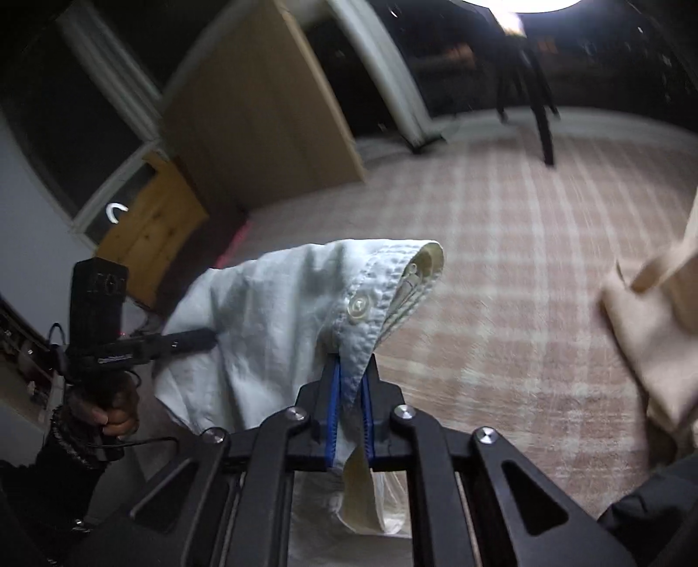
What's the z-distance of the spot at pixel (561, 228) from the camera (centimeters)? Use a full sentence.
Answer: Along the camera's viewing axis, the spot at pixel (561, 228) is 30.7 cm out.
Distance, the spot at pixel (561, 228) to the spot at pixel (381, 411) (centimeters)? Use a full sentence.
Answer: The 3D distance between the spot at pixel (561, 228) and the spot at pixel (381, 411) comes to 40.9 cm.
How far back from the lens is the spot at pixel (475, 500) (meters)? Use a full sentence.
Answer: The camera is separated from the spot at pixel (475, 500) by 0.051 m.
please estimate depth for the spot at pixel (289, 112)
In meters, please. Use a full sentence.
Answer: The camera is separated from the spot at pixel (289, 112) by 0.413 m.
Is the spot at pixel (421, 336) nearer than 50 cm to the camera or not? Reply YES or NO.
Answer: YES
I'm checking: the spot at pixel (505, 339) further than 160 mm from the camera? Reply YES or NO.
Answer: YES
